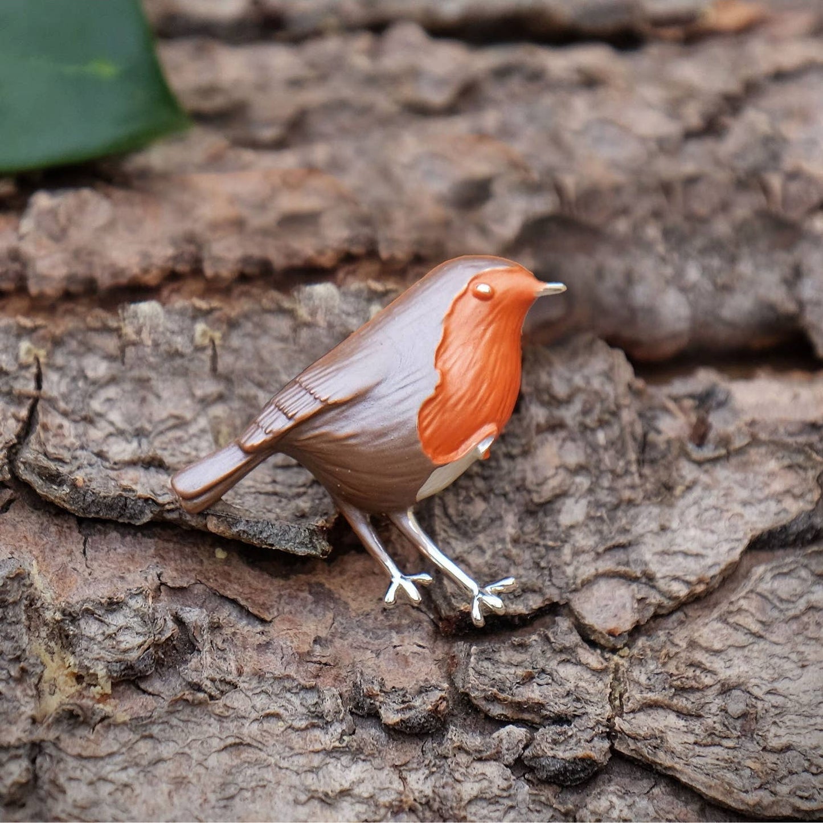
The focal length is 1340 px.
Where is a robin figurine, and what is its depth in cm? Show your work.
Pixel: (398, 410)
Endpoints: (188, 510), (536, 279)
Size in pixels = sqrt((536 - 188)^2 + (510 - 279)^2) = 418 px
True size ≈ 4.0 cm
Depth = focal length * true size / size in pixels = 1340 * 4.0 / 418 = 12.8 cm
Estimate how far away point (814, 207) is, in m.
0.16
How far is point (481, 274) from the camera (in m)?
0.13
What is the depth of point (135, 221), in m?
0.15
